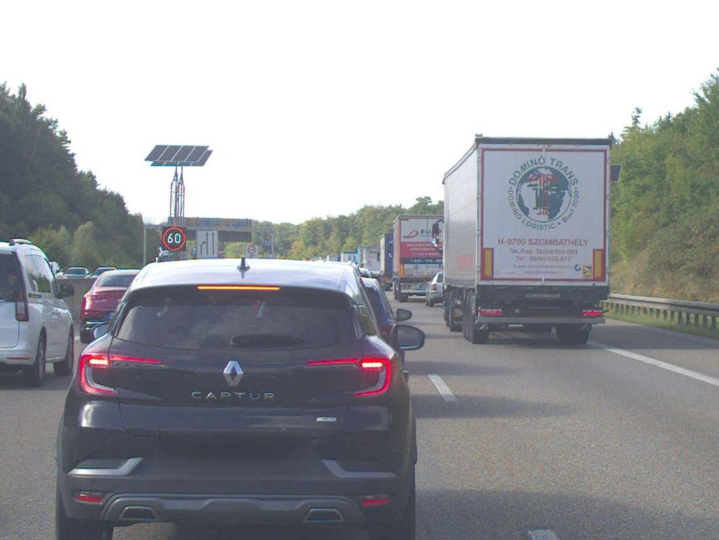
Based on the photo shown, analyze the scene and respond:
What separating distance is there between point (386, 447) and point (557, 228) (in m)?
29.4

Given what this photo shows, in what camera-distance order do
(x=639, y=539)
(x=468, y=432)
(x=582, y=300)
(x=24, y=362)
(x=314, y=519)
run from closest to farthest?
1. (x=314, y=519)
2. (x=639, y=539)
3. (x=468, y=432)
4. (x=24, y=362)
5. (x=582, y=300)

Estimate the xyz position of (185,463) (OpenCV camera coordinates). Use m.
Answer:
(-0.81, 0.90, 9.53)

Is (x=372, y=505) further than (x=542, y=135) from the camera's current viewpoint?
No

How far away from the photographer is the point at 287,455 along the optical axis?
9.51 metres

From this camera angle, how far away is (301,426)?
955 centimetres

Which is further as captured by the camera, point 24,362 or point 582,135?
point 582,135

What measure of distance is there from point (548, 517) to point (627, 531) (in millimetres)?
721

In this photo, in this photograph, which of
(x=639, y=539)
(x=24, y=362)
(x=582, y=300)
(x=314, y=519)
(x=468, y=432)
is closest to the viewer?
(x=314, y=519)

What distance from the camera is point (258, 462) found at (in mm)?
9561

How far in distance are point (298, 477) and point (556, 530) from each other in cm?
286

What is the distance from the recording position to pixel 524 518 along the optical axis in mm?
12574

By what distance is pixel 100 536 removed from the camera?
9725 mm

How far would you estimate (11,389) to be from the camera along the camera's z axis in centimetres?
2488

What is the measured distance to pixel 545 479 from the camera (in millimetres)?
14934

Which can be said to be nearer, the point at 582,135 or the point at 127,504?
the point at 127,504

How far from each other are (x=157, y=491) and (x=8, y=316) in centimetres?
1576

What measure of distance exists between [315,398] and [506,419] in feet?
36.6

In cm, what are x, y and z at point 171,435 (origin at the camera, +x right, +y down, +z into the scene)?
(-86, 75, 940)

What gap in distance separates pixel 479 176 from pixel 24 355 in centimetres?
1516

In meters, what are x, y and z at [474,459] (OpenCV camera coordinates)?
(0.92, 1.51, 16.45)

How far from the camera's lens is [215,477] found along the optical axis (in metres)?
9.55

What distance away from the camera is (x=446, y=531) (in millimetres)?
11884
